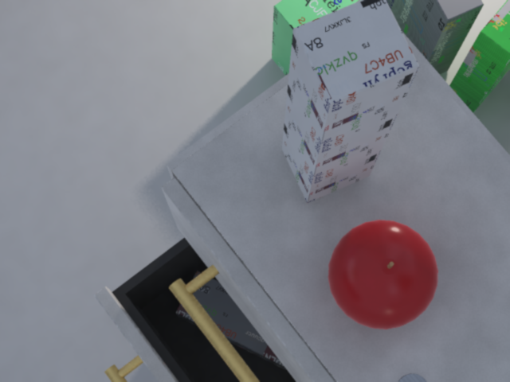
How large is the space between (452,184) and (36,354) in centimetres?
60.3

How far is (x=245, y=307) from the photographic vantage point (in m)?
0.712

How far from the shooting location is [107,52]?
116.7 cm

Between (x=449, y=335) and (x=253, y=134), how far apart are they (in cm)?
18.3

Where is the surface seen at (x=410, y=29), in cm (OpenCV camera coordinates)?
(17.3, -17.9, 109.2)

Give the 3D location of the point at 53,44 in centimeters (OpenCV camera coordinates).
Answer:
(-23.9, -17.4, 116.9)

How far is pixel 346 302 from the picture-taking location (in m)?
0.586

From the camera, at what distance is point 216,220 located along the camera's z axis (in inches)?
25.29

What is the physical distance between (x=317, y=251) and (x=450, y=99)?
0.453 ft

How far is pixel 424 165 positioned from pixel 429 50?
17.27 inches

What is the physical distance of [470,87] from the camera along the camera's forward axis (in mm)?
1088

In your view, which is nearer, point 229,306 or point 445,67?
point 229,306

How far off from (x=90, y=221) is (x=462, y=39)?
0.461 meters

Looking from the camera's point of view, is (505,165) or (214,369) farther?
(214,369)

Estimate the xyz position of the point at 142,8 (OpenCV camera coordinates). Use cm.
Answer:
(-13.5, -21.9, 118.0)

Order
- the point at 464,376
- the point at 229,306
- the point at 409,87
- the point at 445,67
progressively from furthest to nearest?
the point at 445,67 > the point at 229,306 > the point at 464,376 > the point at 409,87

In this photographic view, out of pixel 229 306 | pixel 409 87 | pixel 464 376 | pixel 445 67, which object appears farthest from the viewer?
pixel 445 67

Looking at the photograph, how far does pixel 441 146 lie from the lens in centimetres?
65.4

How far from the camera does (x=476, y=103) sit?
3.643ft

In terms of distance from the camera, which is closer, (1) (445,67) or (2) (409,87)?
(2) (409,87)

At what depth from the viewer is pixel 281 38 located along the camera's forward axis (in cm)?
107.2

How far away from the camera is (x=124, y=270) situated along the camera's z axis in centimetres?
110.7

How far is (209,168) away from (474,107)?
1.825 ft
